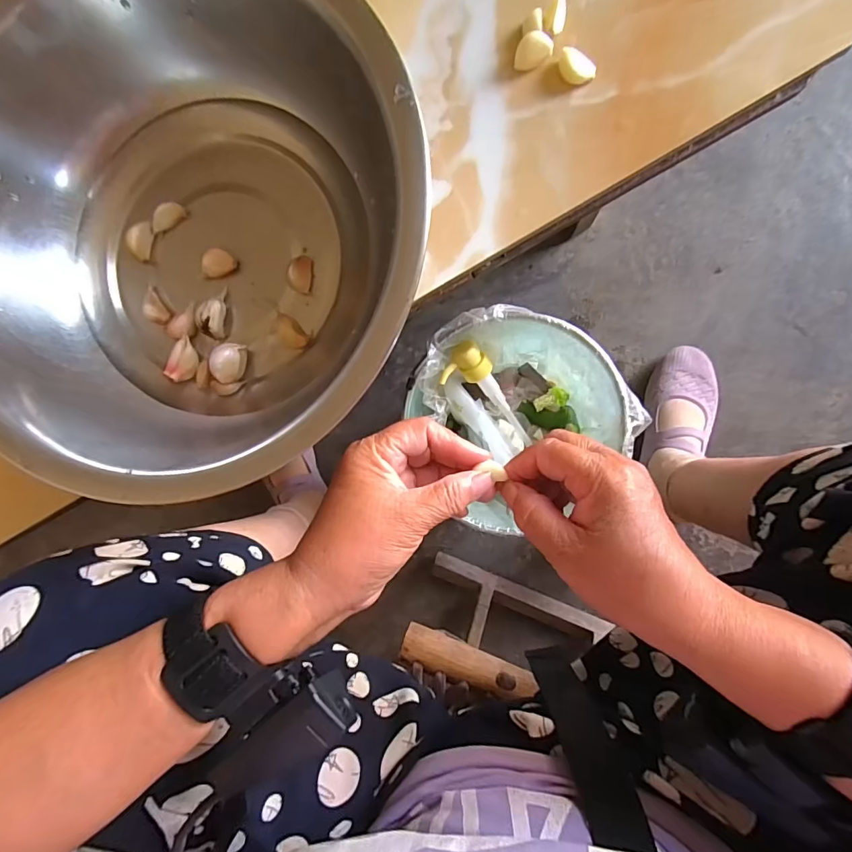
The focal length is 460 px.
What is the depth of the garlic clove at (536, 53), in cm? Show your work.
Edges: (533, 30), (533, 70)
Physical size ~ 2.4 cm
Size in the image = 70 - 30 = 40 px
Distance from the camera = focal length * physical size / size in the image = 460 * 2.4 / 40 = 27.6 cm
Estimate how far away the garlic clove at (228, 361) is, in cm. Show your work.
Edges: (228, 342), (228, 384)
Physical size ~ 2.7 cm
Size in the image = 384 - 342 = 42 px
Distance from the camera = focal length * physical size / size in the image = 460 * 2.7 / 42 = 29.6 cm
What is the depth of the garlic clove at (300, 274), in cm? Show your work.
Edges: (302, 254), (302, 294)
Physical size ~ 2.6 cm
Size in the image = 294 - 254 = 40 px
Distance from the camera = focal length * physical size / size in the image = 460 * 2.6 / 40 = 29.9 cm
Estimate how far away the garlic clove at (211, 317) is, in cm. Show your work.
Edges: (224, 288), (221, 339)
Physical size ~ 3.4 cm
Size in the image = sqrt((224 - 221)**2 + (339 - 288)**2) = 51 px
Distance from the camera = focal length * physical size / size in the image = 460 * 3.4 / 51 = 30.7 cm
